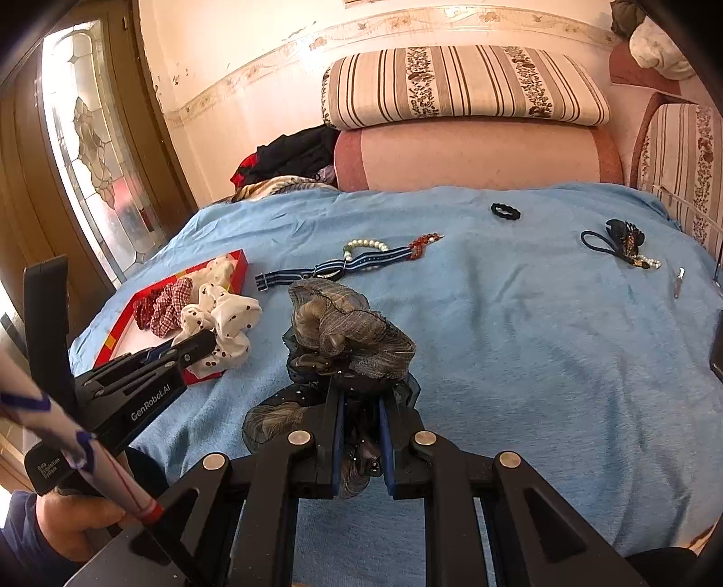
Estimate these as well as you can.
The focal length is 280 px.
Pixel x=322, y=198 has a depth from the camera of 67 centimeters.
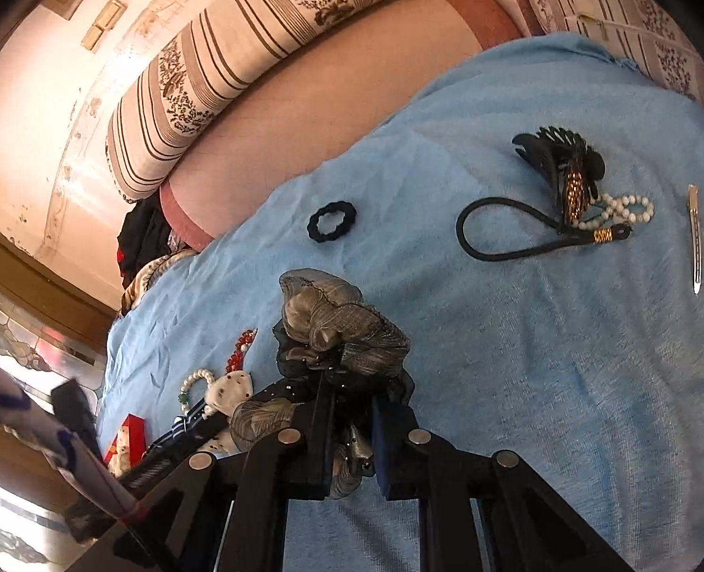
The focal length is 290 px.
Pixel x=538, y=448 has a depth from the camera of 10 centimeters.
